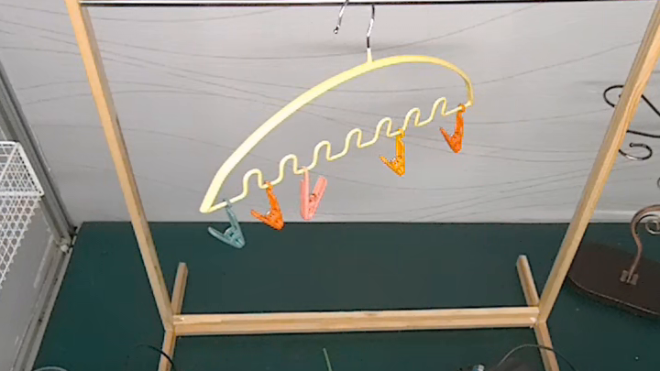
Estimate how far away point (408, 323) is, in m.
1.083
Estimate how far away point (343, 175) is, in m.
0.812
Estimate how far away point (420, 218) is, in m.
1.279
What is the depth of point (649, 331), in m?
1.096
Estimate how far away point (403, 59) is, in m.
0.746
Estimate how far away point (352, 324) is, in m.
1.066
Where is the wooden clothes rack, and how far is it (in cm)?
(178, 320), 106.1 cm
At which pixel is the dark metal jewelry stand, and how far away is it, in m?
(610, 274), 1.145 m
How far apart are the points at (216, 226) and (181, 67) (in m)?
0.400
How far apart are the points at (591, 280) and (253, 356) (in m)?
0.581
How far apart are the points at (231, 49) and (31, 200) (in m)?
0.381
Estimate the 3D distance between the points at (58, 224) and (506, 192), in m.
0.829
